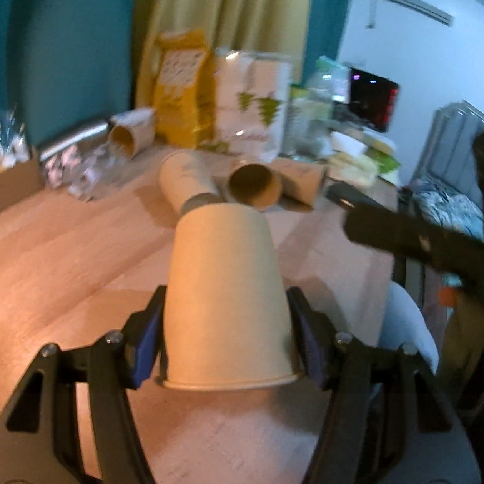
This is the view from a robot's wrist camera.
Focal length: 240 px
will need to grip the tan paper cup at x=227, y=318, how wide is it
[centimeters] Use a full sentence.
The tan paper cup at x=227, y=318 is approximately 4.8 cm in width.
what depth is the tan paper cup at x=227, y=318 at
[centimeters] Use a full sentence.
From where the picture was taken, the tan paper cup at x=227, y=318 is about 7.7 cm away.
